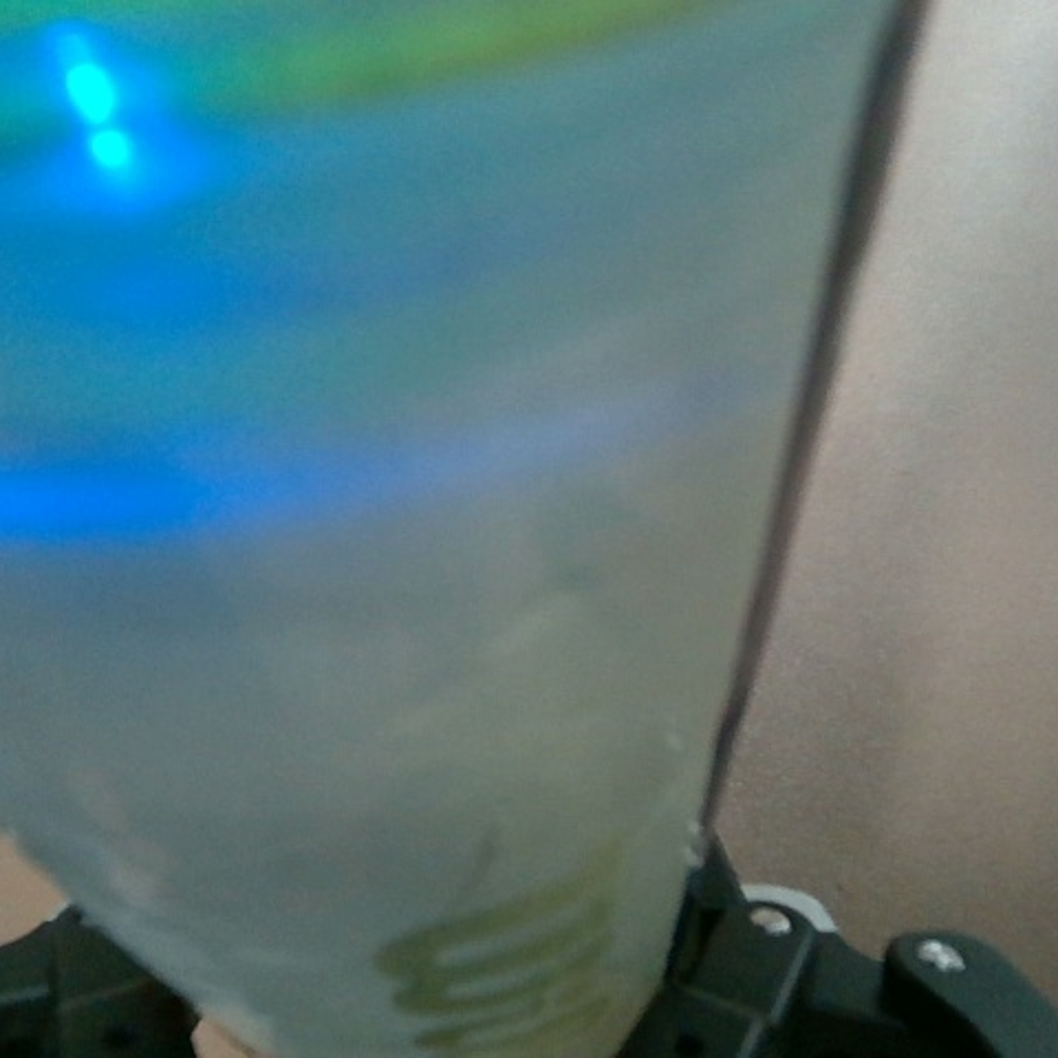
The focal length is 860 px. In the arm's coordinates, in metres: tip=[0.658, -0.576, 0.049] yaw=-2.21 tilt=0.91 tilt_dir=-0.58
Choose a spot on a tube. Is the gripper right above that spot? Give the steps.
Tube: pixel (355, 554)
Spot straight below the gripper: (460, 861)
Offset right in the image ≈ -0.006 m
Offset up in the image ≈ 0.015 m
Image right, in the arm's axes = (cos(yaw), sin(yaw)) = (cos(-2.21), sin(-2.21)) = (-0.597, -0.803)
Image up, in the arm's axes = (-sin(yaw), cos(yaw)) = (0.803, -0.597)
Move = offset right × image right + offset up × image up = -0.006 × (-0.597, -0.803) + 0.015 × (0.803, -0.597) = (0.016, -0.004) m
Target = tip + move = (0.658, -0.576) + (0.016, -0.004) = (0.674, -0.580) m
Distance to move = √(0.016² + (-0.004)²) = 0.016 m
Lined up (within 0.02 m)? 0.016 < 0.02, so yes
